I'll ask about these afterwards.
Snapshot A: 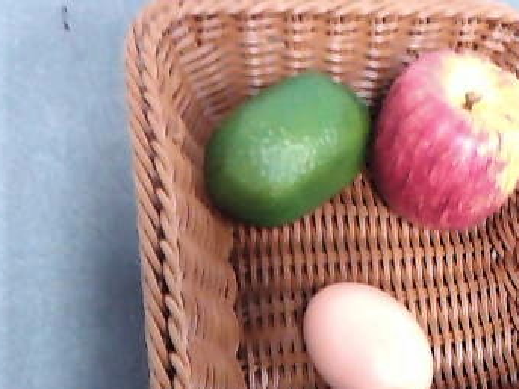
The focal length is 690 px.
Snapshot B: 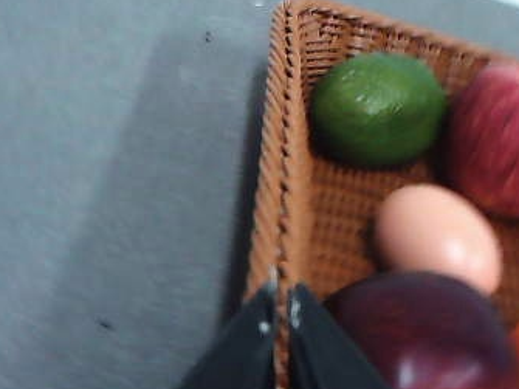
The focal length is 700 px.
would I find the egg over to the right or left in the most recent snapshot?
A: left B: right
B: right
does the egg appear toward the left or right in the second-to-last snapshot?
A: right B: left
A: right
